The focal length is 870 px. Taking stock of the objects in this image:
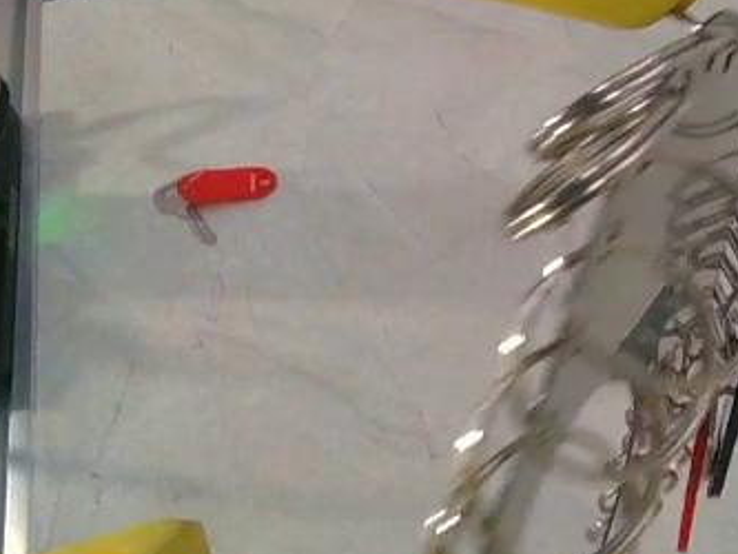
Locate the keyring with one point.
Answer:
(681, 278)

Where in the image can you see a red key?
[690, 506]

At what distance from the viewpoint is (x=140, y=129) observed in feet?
1.648

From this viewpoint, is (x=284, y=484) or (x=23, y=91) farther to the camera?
(x=23, y=91)

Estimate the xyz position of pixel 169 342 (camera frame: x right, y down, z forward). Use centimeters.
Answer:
(-8.6, 2.8, 39.7)

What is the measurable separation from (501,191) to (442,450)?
0.141 meters

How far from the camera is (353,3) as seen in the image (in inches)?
21.73

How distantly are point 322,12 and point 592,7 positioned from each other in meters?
0.477

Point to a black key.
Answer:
(736, 428)

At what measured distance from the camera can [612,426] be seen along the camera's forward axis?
327 mm

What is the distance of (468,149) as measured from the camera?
0.445 metres

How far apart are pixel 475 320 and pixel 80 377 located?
0.559 ft

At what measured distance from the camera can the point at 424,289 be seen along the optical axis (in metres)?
0.390

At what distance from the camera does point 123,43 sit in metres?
0.563

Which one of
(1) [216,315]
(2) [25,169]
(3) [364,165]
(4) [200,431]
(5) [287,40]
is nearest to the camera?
(4) [200,431]

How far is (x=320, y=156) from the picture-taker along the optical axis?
1.512ft

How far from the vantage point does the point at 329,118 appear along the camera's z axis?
481 millimetres

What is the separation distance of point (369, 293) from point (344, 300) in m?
0.011

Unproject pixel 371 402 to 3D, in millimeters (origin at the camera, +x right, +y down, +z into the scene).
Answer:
(2, 50, 357)

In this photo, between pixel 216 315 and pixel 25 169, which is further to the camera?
pixel 25 169
